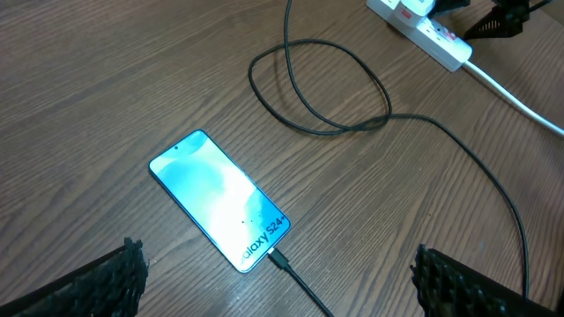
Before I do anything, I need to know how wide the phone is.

Approximately 7.4 cm

